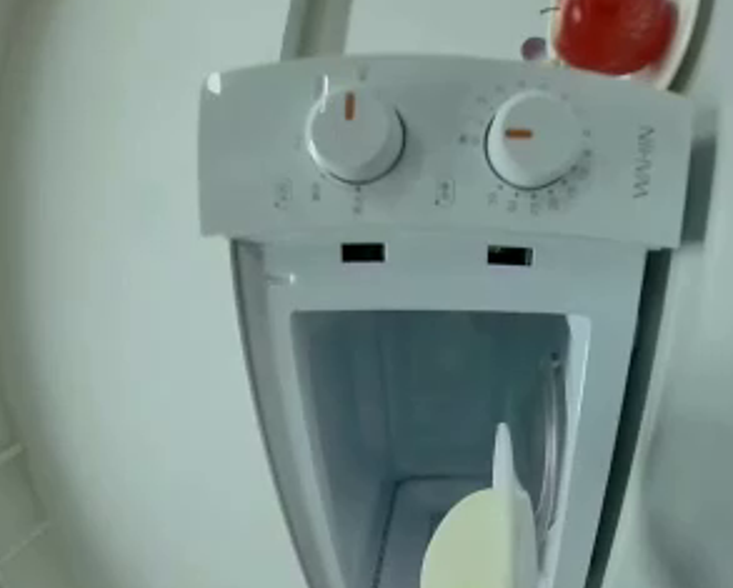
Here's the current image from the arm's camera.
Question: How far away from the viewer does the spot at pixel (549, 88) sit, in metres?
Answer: Its depth is about 0.158 metres.

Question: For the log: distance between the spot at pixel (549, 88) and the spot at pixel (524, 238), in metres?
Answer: My estimate is 0.074 metres.

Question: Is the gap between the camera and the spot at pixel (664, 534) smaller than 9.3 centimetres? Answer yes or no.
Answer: No.

